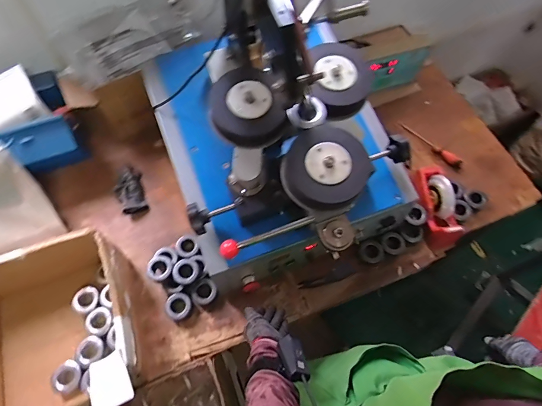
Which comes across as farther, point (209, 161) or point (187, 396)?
point (187, 396)

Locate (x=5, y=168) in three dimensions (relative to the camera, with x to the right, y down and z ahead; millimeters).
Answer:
(-623, -81, 829)

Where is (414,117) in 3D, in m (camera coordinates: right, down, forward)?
(0.482, -0.287, 1.184)

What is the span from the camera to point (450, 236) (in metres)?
0.896

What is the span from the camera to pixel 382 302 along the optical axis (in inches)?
58.20

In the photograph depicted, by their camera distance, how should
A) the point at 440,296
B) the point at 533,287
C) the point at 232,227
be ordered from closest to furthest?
1. the point at 232,227
2. the point at 533,287
3. the point at 440,296

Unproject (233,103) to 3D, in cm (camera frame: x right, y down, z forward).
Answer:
(-6.1, -16.4, 57.9)

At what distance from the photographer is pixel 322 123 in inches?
23.22

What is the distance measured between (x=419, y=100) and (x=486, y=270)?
0.842m

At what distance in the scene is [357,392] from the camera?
0.506m

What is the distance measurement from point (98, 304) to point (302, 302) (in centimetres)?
48.4

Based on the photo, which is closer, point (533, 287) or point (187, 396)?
point (187, 396)

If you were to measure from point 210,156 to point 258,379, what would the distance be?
46.9 centimetres

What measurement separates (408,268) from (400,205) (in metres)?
0.214

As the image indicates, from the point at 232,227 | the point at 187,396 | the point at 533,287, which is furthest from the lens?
the point at 533,287

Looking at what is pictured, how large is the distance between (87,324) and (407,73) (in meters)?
1.117

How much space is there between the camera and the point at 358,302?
1.473m

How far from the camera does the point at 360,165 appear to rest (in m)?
0.569

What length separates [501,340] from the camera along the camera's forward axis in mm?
680

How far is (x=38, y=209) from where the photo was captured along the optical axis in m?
0.890

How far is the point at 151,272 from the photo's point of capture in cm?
83.4

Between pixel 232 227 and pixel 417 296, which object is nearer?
pixel 232 227

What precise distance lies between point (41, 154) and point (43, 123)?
0.076 m
